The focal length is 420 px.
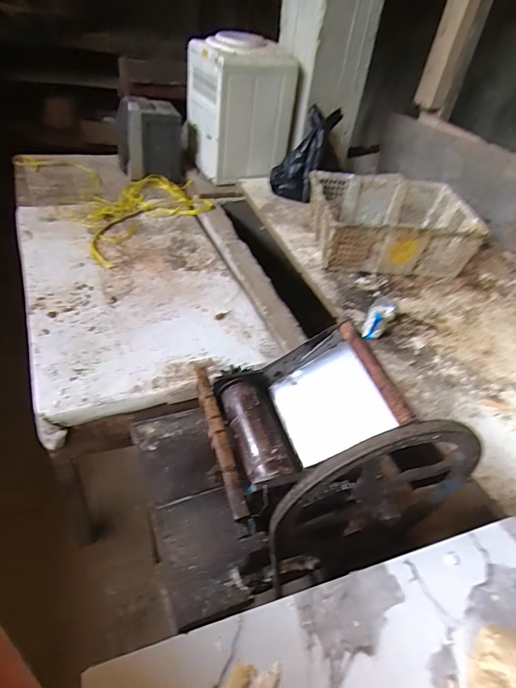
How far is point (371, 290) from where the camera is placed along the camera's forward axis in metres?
1.232

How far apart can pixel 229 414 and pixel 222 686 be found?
0.944ft

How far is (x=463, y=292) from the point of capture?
126.0cm

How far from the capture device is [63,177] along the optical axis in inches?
60.40

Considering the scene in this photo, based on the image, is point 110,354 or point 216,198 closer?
point 110,354

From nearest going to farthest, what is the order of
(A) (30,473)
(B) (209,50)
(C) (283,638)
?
(C) (283,638) → (B) (209,50) → (A) (30,473)

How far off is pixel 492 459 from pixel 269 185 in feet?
4.064

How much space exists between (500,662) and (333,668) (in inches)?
5.41

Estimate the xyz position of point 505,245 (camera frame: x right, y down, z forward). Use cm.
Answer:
(88.5, -35.2, 151.3)

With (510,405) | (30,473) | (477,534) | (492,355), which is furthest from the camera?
(30,473)

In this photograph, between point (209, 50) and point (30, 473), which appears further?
point (30, 473)

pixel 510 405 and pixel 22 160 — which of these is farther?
pixel 22 160

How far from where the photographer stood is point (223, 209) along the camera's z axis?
1.496 meters

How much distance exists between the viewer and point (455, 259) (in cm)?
126.4

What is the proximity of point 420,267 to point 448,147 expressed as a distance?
683 millimetres

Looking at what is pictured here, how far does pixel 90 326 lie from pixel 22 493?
3.073 feet

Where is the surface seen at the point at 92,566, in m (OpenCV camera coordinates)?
(-0.469, 0.631, 1.198)

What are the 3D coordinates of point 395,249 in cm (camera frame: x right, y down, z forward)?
(39.5, -27.3, 121.6)

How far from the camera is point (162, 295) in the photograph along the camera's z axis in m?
1.125

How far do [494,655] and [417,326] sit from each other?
0.844m

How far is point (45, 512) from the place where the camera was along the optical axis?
1.527m

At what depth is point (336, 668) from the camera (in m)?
0.367

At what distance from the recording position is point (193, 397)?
3.003 ft
